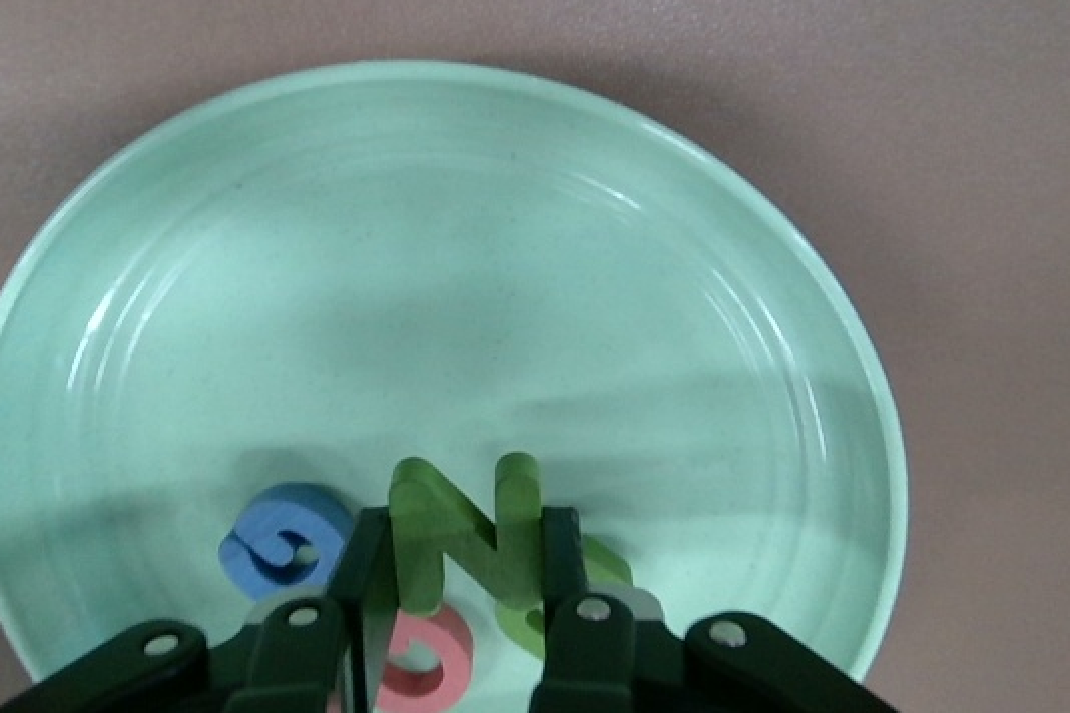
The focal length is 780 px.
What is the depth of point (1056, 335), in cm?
17.0
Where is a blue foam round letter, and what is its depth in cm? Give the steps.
Location: (293, 515)
Opposite edges: (240, 589), (333, 497)
Apparent span = sqrt((333 - 240)**2 + (589 - 497)**2) = 131 px
Real span ~ 3.3 cm
Distance = focal length * real span / apparent span = 780 * 3.3 / 131 = 19.6 cm
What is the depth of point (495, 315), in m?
0.172
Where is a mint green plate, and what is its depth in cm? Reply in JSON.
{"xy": [349, 269], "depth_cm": 17.0}
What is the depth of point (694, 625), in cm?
11.2
